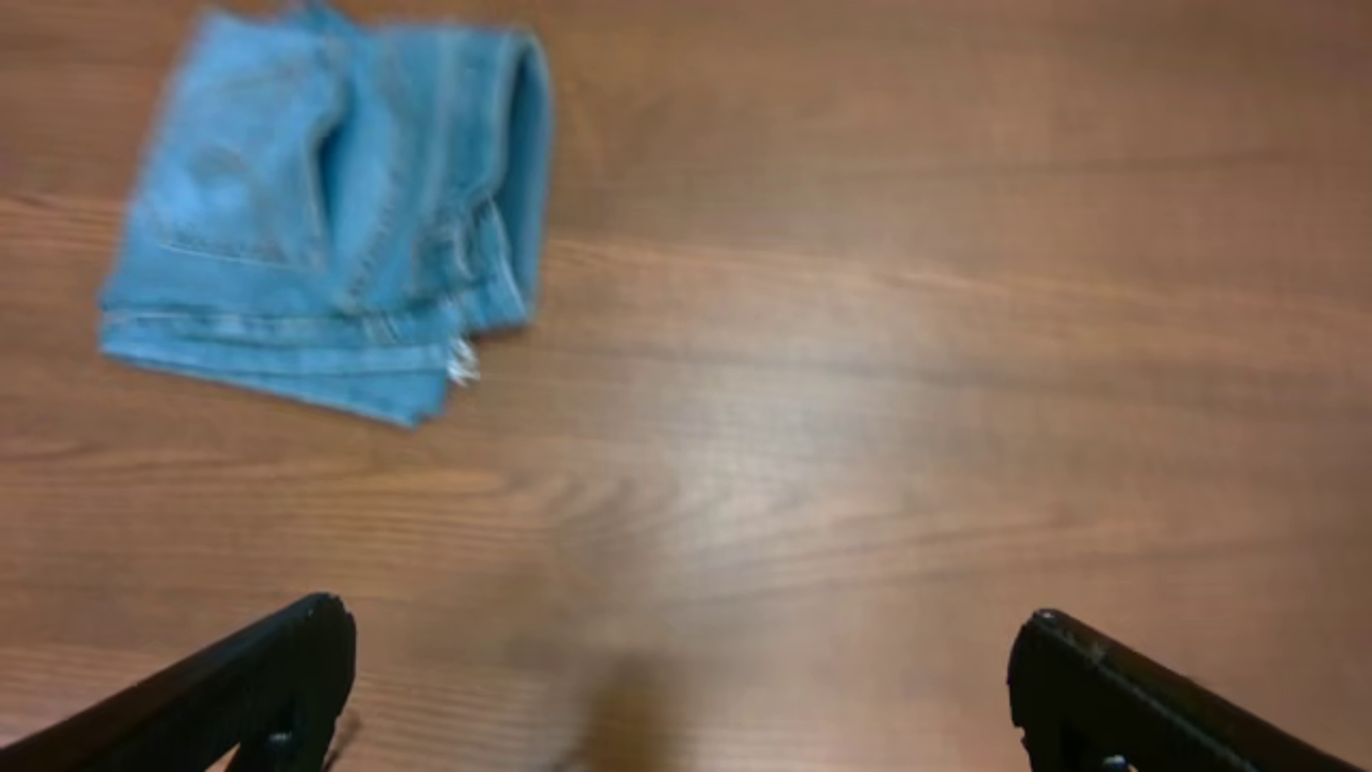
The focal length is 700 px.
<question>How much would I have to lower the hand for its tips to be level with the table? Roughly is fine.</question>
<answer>The tips are 35 cm up.</answer>
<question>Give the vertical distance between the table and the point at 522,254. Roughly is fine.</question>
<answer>Its height is 3 cm.</answer>
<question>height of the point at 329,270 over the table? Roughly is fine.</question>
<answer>It's 4 cm up.</answer>
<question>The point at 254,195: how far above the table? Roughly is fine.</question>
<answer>Its height is 4 cm.</answer>
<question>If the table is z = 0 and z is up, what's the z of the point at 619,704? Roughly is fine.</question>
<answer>Its height is 0 cm.</answer>
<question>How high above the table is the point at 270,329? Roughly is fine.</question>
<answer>Its height is 4 cm.</answer>
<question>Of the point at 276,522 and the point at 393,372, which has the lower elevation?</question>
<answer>It's the point at 276,522.</answer>
